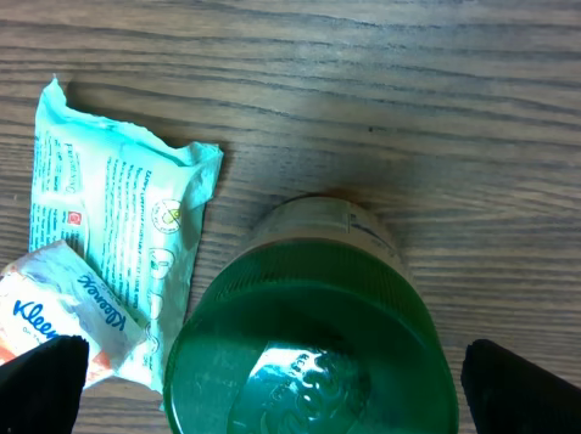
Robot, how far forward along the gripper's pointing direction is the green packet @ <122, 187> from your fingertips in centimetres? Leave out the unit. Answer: 5.9
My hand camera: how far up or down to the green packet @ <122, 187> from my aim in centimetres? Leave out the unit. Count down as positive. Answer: -2.3
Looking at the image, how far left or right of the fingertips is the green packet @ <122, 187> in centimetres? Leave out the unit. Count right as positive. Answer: -5.5
